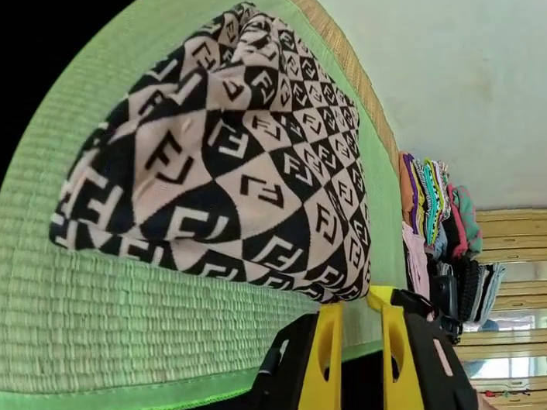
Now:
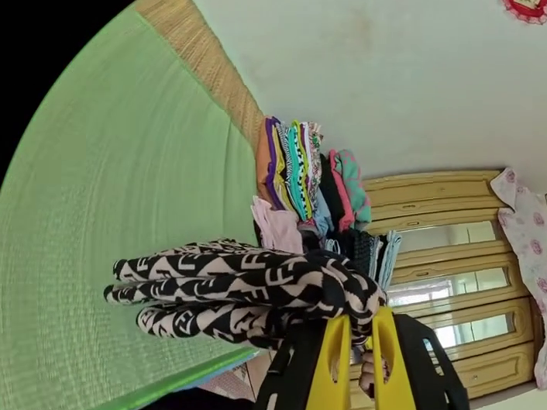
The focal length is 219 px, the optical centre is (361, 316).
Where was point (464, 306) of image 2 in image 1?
[545, 340]
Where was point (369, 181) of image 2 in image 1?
[477, 214]
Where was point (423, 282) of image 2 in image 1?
[513, 312]
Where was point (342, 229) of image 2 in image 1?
[455, 255]
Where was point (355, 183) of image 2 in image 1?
[470, 217]
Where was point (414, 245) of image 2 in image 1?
[510, 276]
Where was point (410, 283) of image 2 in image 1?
[504, 311]
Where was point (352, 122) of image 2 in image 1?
[469, 163]
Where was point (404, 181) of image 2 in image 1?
[506, 216]
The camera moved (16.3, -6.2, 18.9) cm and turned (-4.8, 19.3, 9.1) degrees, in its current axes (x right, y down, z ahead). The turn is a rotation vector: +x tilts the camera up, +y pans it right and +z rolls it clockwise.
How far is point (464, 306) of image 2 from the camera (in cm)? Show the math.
In image 1: (545, 340)
Lens distortion: too large to triangulate
Depth ≈ 137.8 cm
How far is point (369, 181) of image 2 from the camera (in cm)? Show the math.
In image 1: (477, 214)
Lens distortion: too large to triangulate
Depth ≈ 132.5 cm
